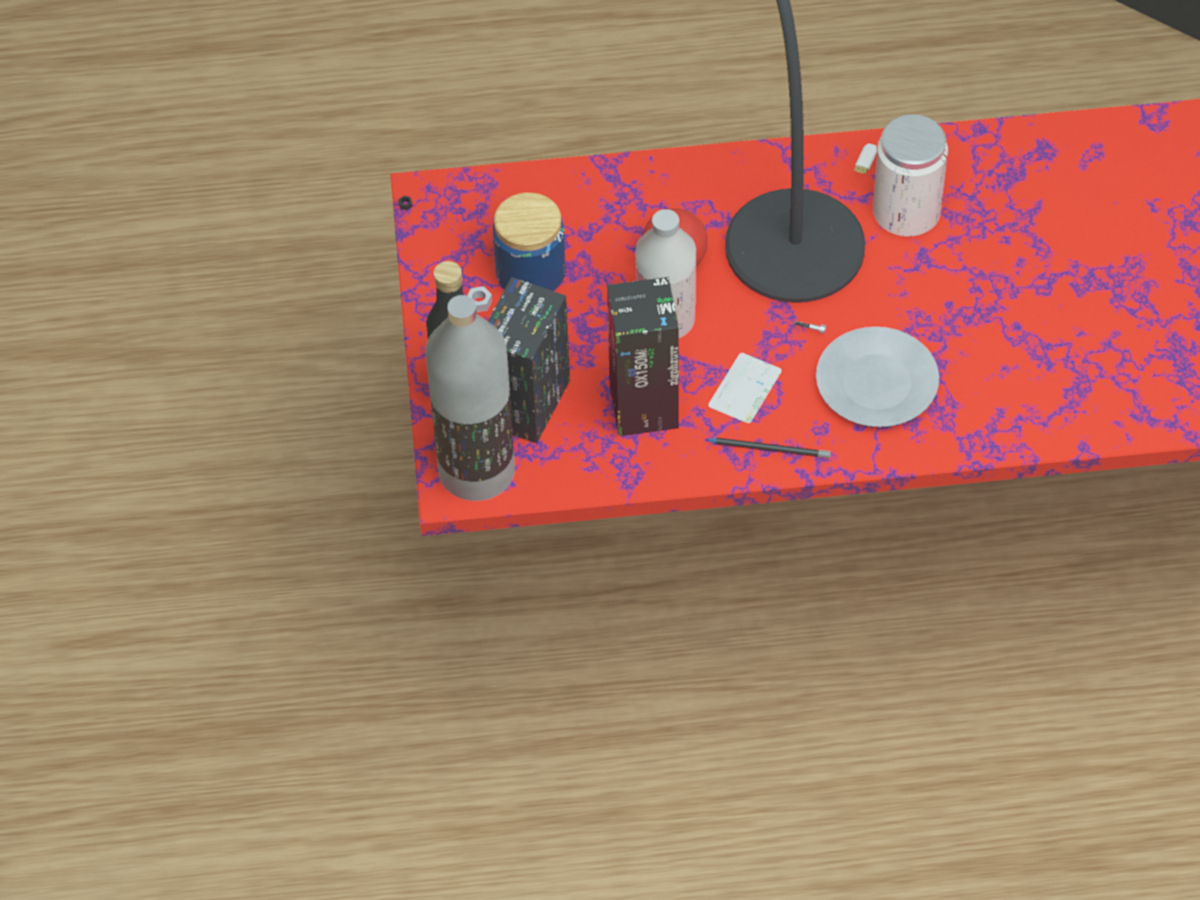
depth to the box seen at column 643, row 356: 3.51m
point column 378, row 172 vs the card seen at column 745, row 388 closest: the card seen at column 745, row 388
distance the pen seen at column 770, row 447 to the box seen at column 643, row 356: 0.21m
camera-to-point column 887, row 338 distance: 3.69m
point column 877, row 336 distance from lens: 3.69m
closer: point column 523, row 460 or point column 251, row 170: point column 523, row 460
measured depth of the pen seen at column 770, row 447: 3.61m
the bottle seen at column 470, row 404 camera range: 3.43m
